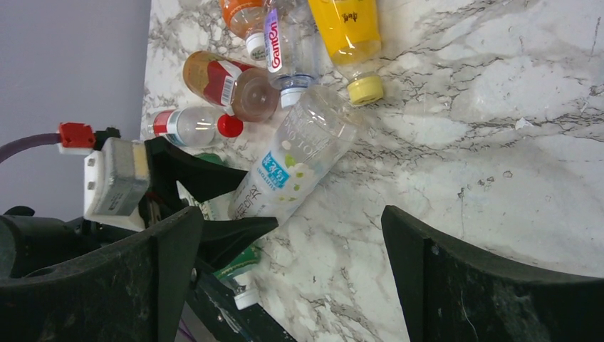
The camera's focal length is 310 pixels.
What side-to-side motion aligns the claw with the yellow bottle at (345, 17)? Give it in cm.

Laterally, the yellow bottle at (345, 17) lies away from the gripper tips by 4.4 centimetres right.

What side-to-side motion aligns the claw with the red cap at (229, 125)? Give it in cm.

Laterally, the red cap at (229, 125) lies away from the gripper tips by 8.8 centimetres left.

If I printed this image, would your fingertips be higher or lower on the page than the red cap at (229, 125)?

The fingertips are lower in the image.

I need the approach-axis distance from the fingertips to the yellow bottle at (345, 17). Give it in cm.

Projected onto the approach axis, the distance from the fingertips to the yellow bottle at (345, 17) comes to 18.7 centimetres.

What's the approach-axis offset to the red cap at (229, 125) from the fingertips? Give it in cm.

The remaining forward travel before the fingers are even with the red cap at (229, 125) is 22.6 centimetres.

